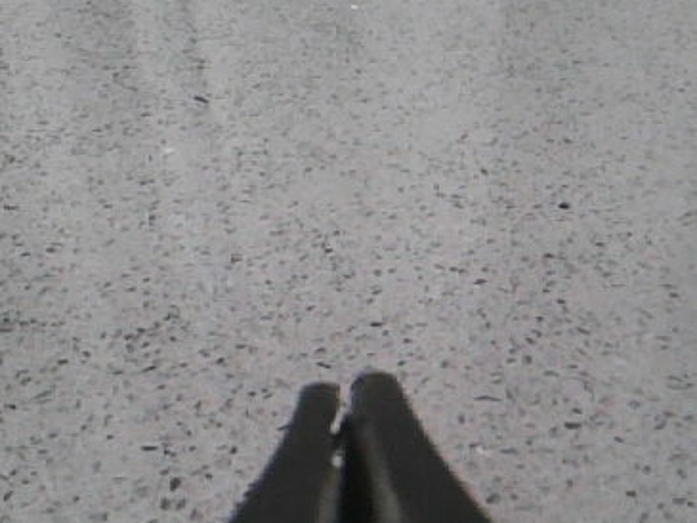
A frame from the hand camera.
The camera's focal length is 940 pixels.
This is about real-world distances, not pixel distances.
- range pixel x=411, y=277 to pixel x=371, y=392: 13 cm
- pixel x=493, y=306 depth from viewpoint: 23 cm
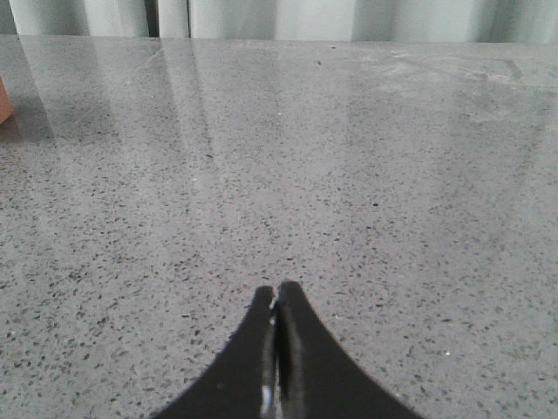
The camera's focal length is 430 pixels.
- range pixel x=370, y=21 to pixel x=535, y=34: 23 cm
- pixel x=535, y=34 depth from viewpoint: 59 cm
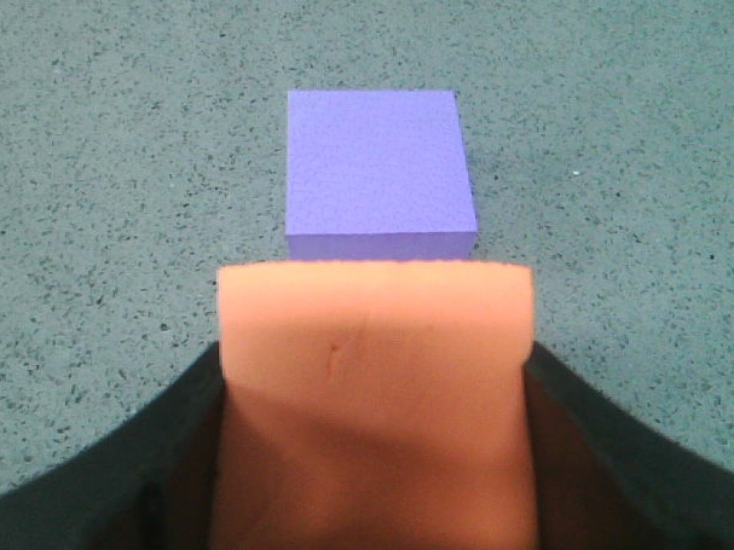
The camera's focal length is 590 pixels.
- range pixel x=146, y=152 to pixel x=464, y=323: 21 cm
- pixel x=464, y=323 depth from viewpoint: 10 cm
